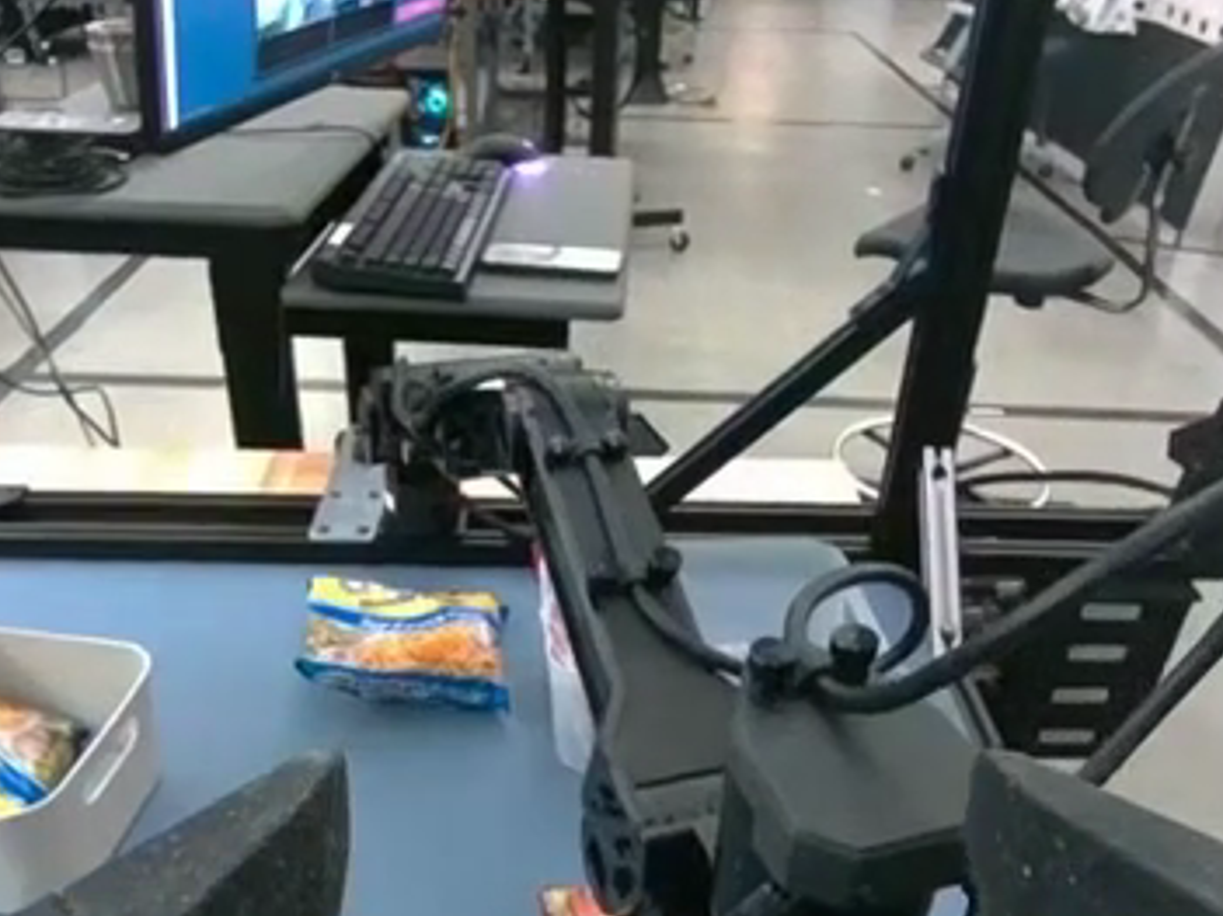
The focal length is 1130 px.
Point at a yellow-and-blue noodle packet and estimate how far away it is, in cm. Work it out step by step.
Position in the image: (398, 646)
Opposite edges: (307, 633), (498, 654)
Size in pixels = √((498 - 307)² + (654 - 633)²) = 192 px
Physical size ≈ 11.8 cm
Distance = focal length × physical size / size in pixels = 1130 × 11.8 / 192 = 69.4 cm
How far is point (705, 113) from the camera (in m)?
5.094
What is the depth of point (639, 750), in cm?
35.6
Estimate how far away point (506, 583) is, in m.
0.822
